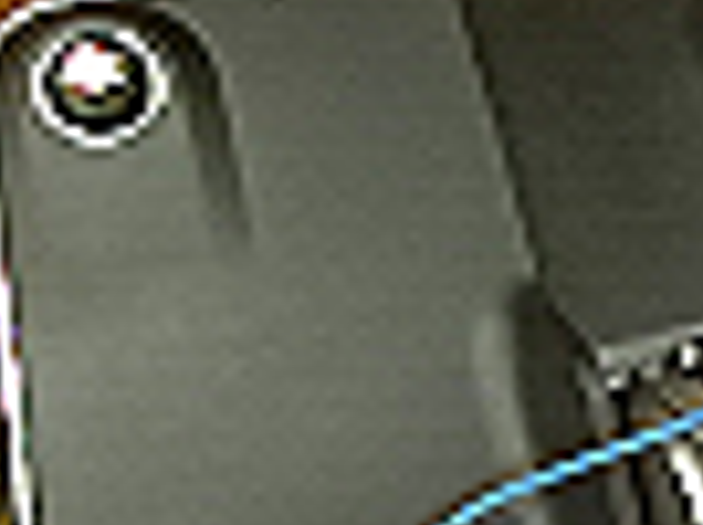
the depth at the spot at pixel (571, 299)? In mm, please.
455
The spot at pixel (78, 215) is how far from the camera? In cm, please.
43.6
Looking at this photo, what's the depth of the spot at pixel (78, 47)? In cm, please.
44.1
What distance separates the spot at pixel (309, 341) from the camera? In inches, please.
16.8
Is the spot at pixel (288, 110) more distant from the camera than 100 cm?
No
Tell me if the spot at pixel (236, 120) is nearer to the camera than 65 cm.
Yes
